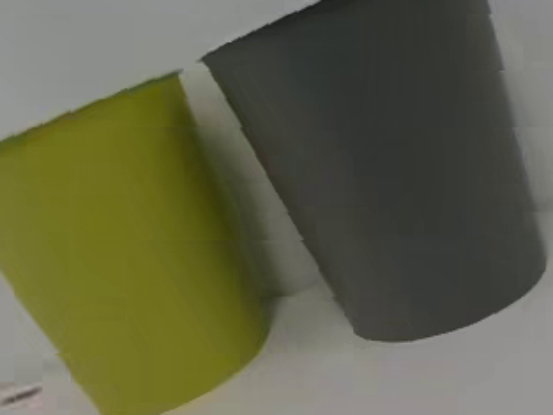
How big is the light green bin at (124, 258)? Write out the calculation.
Actual size ~ 22.7 cm
Opposite edges: (55, 121), (198, 396)
Size in the image = sqrt((198 - 55)**2 + (396 - 121)**2) = 310 px
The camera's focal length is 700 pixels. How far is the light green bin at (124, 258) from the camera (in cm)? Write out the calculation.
Depth = focal length * actual size / size in the image = 700 * 22.7 / 310 = 51.3 cm
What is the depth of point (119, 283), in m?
0.491
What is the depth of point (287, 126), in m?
0.429
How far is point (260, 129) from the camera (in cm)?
44.9
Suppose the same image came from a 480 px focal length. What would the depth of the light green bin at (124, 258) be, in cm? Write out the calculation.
Depth = focal length * actual size / size in the image = 480 * 22.7 / 310 = 35.1 cm
